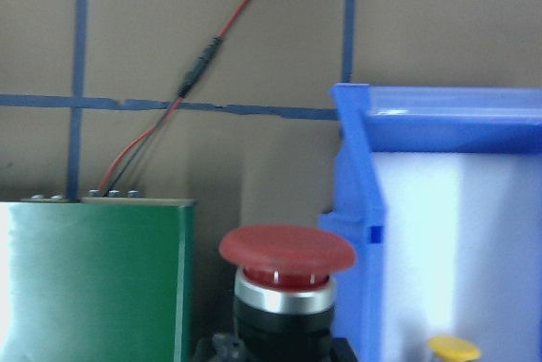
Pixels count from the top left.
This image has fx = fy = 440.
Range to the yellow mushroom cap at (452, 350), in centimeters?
Around 34.8 centimeters.
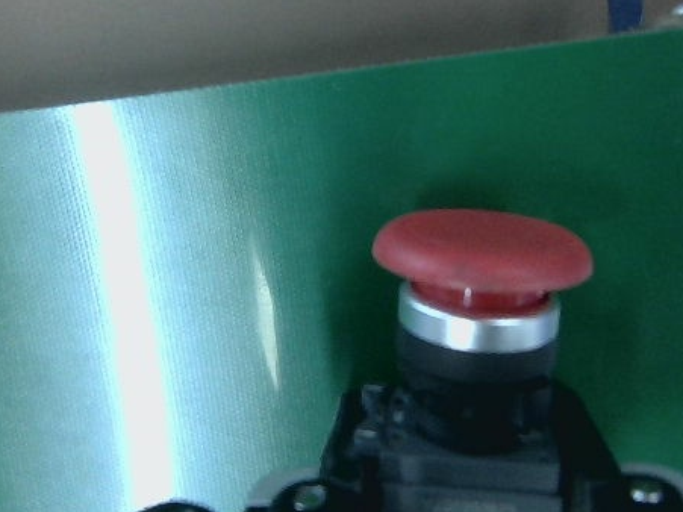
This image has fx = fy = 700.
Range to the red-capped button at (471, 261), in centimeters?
Around 13.1 centimeters.
